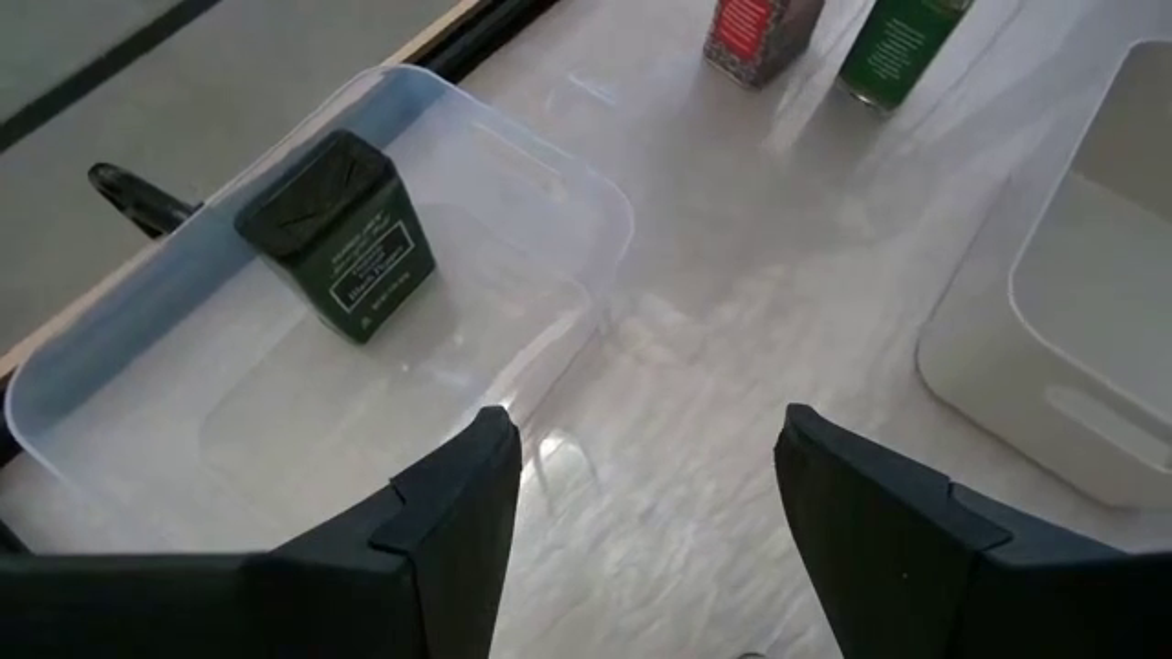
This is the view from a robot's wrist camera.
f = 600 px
Not the length, the width: how wide is the black boxy spice at column 339, row 235? Report lengths in metres.
0.056 m.

Quick one: depth of the black boxy spice at column 339, row 235? Report lengths in metres.
0.226 m.

